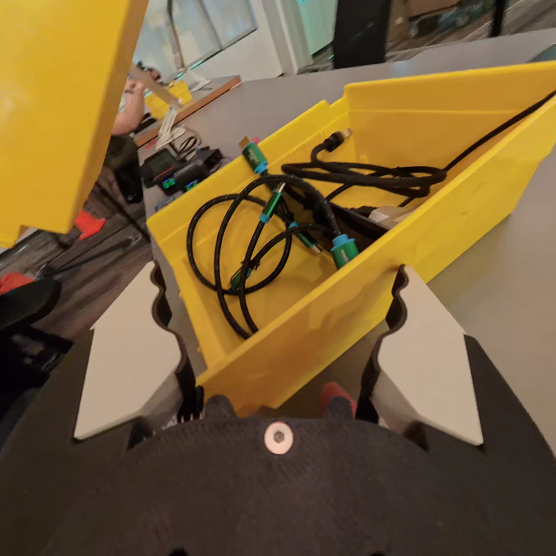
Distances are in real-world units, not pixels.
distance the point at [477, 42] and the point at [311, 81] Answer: From the point at [477, 42] to the point at [311, 81] it is 49.7 cm.
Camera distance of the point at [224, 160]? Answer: In camera coordinates, the point at [224, 160] has a depth of 63.1 cm.
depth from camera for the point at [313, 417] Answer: Relative to the camera, the point at [313, 417] sits at a depth of 16.6 cm.
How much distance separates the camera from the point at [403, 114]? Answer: The point at [403, 114] appears at a camera distance of 23.0 cm.
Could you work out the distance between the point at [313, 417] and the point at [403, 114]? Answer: Taking depth into account, the point at [313, 417] and the point at [403, 114] are 28.6 cm apart.
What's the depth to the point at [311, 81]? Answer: The point at [311, 81] is at a depth of 80.7 cm.
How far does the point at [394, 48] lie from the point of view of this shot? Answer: The range from the camera to the point at [394, 48] is 290.6 cm.
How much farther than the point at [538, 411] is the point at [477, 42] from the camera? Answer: The distance from the camera to the point at [477, 42] minus the distance to the point at [538, 411] comes out to 33.0 cm.
